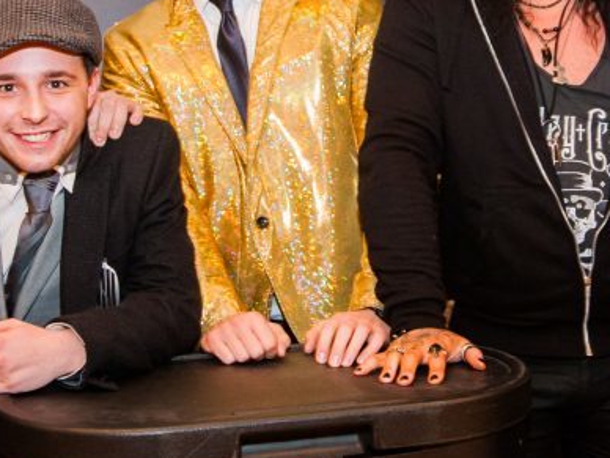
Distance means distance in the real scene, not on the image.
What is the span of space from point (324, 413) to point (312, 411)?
0.05 ft

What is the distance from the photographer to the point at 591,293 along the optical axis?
1.78 m

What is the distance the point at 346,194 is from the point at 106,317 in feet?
2.58

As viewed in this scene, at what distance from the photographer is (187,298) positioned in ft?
5.25

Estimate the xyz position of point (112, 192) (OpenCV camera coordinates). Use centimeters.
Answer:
(-32, -6, 162)

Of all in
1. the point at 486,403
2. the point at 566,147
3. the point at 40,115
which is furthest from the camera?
the point at 566,147

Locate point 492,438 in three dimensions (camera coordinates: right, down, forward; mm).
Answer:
(216, 241, 1105)

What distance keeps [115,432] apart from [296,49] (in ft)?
3.95

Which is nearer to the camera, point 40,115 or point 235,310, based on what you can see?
point 40,115

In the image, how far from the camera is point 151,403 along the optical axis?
1150mm

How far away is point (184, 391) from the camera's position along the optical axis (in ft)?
4.03

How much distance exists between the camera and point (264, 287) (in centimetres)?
204

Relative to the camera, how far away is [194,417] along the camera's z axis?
1.05 meters

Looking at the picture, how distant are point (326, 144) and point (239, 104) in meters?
0.21

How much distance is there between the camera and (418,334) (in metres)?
1.40

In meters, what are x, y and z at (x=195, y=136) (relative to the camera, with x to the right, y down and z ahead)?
(-0.23, -0.19, 2.03)

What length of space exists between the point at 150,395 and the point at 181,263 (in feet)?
1.53

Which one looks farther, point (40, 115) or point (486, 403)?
point (40, 115)

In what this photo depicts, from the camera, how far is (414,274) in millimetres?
1641

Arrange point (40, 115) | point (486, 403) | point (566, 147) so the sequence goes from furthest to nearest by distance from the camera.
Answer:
1. point (566, 147)
2. point (40, 115)
3. point (486, 403)

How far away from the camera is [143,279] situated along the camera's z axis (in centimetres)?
162

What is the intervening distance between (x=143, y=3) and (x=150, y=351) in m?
1.89

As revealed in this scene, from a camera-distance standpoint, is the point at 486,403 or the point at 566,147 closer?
the point at 486,403
